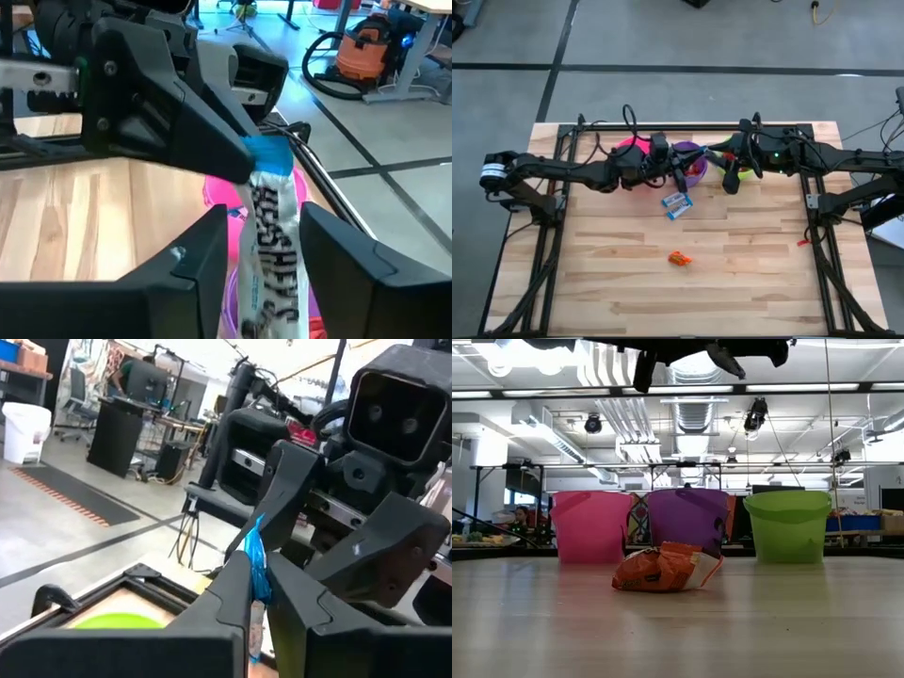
Input: Which horizontal and vertical shift centers the end effector on the white bar @ <271, 254>? Use a full sentence.
Output: Centering the claw on the white bar @ <271, 254> means moving it 0.0 cm right and 1.2 cm down.
Input: In this picture, how far from the camera is the white bar @ <271, 254>? Tell me briefly.
Output: The white bar @ <271, 254> is at a depth of 11.1 cm.
